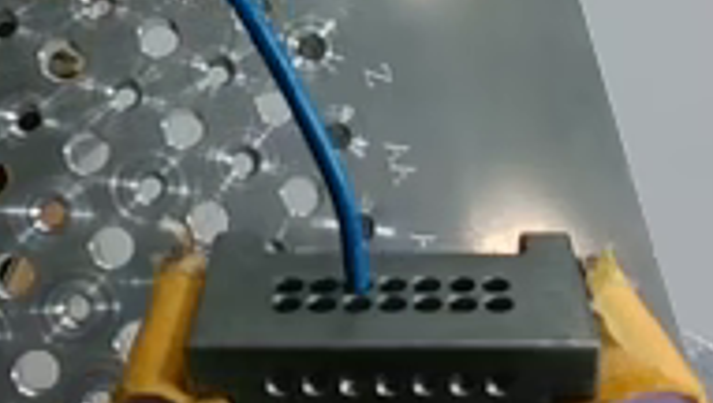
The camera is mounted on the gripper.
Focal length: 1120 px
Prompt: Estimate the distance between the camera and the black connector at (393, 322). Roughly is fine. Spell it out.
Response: Eleven centimetres.

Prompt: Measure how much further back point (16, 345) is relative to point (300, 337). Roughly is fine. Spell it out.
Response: Twelve centimetres.

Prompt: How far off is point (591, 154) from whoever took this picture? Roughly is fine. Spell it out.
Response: Twenty-five centimetres.

